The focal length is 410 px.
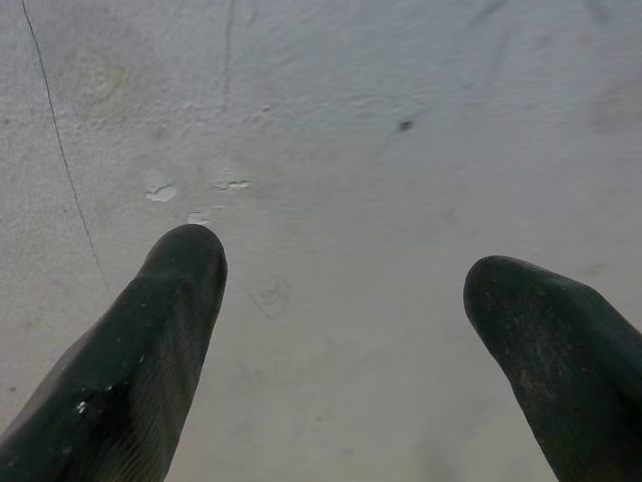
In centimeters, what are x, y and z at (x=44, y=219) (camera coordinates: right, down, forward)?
(-15.3, -1.0, 22.4)

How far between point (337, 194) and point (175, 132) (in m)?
0.102

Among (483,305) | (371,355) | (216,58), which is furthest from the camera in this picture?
(371,355)

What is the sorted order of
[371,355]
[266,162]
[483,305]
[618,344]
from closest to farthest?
[618,344], [483,305], [266,162], [371,355]

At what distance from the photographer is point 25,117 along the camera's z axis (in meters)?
0.195

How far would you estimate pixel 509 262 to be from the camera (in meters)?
0.096

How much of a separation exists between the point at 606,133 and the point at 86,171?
0.331m

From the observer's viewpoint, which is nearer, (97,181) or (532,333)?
(532,333)

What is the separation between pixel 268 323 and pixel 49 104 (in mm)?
193

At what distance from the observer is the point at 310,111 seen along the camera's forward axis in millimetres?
227

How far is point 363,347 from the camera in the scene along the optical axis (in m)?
0.352

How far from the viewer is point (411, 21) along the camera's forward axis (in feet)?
0.696

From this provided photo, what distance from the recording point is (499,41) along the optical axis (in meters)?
0.229

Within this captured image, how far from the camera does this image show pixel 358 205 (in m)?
0.269

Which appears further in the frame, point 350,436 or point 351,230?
point 350,436

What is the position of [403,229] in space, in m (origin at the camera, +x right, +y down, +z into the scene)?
(0.057, -0.006, 0.289)

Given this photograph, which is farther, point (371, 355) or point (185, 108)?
point (371, 355)

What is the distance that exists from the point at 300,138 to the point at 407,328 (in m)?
0.199

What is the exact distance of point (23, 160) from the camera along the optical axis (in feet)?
0.674

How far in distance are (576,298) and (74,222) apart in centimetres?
24.3

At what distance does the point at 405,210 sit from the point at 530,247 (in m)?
0.124

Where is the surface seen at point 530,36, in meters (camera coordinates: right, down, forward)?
(0.118, -0.115, 0.231)

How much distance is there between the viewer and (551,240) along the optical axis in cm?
33.1
